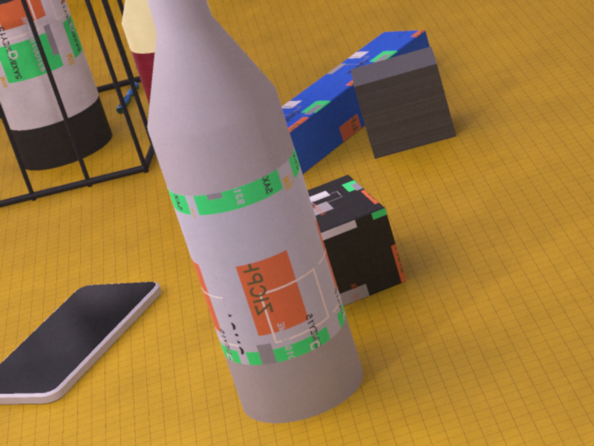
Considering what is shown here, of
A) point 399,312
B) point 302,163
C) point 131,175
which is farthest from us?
point 131,175

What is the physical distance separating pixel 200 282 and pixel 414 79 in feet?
1.269

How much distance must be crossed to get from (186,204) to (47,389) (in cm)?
22.1

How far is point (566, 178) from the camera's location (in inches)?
49.02

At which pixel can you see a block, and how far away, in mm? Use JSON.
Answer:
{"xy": [402, 102], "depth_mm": 1366}

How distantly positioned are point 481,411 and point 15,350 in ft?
1.246

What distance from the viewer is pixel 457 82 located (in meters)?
1.487

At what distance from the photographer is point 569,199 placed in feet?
3.977

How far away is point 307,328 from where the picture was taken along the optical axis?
102.1 cm

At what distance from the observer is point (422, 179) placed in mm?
1319

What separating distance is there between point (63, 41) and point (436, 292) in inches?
21.65

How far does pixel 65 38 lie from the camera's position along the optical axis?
5.121 feet

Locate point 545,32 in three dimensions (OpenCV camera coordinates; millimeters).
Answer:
(215, -165, 1540)

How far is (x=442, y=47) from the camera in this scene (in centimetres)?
158.2

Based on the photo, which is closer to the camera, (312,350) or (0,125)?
(312,350)

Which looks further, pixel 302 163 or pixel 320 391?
pixel 302 163

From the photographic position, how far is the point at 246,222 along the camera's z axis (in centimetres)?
99.1

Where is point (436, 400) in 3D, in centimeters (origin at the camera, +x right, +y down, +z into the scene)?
(7.9, 10.1, 101.5)
